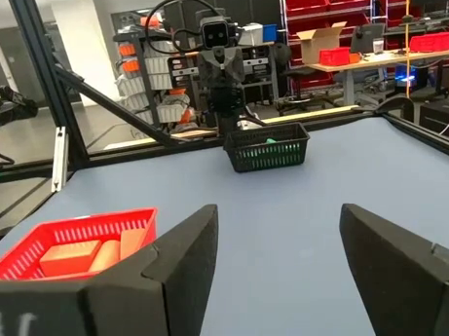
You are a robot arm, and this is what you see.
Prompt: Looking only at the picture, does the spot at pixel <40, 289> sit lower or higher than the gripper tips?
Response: lower

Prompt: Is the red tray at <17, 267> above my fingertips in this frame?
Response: no

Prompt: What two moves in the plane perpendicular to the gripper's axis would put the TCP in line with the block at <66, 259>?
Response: 8.1 inches to the left / 6.3 inches down

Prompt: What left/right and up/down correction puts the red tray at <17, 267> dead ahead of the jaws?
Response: 9.8 inches to the left / 6.3 inches down

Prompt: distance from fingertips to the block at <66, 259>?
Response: approx. 12.6 inches

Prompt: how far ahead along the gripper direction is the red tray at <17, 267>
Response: approx. 6.6 inches

